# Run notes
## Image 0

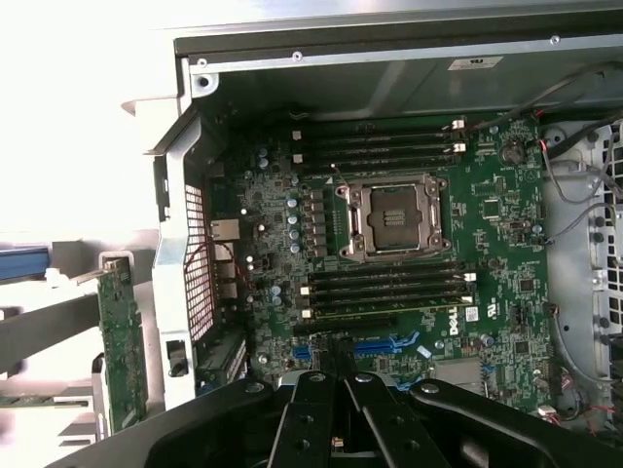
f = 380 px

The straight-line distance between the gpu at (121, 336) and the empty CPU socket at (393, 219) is 25 cm.
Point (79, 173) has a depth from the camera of 37 cm.
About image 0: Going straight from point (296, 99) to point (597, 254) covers 32 cm.
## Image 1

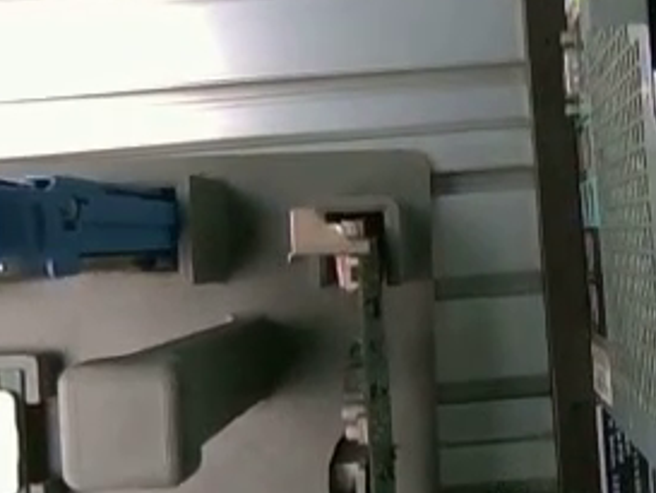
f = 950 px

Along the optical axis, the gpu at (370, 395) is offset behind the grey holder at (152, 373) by 6 cm.
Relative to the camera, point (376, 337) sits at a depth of 29 cm.
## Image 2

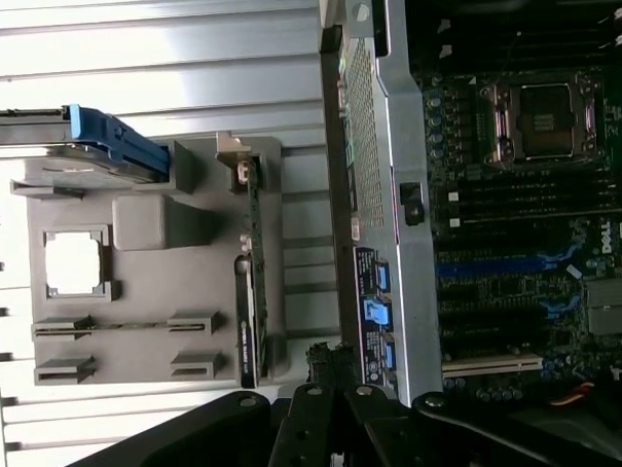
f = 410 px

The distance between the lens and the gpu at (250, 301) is 27 cm.
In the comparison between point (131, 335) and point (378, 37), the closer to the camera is point (378, 37).
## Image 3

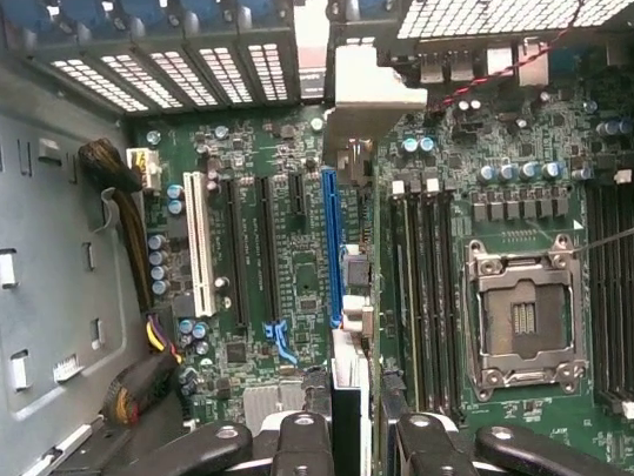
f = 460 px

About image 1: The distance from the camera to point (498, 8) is 35 cm.
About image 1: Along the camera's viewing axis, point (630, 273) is 24 cm out.
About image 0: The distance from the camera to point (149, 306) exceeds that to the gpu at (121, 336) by 6 cm.
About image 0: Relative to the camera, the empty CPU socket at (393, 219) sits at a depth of 35 cm.
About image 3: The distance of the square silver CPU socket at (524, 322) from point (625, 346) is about 7 cm.
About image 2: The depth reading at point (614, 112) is 34 cm.
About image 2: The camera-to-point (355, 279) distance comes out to 34 cm.
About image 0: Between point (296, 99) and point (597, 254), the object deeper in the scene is point (597, 254).
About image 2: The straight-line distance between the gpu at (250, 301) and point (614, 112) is 34 cm.
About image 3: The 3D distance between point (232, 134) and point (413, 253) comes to 13 cm.
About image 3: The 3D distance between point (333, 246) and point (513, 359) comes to 13 cm.
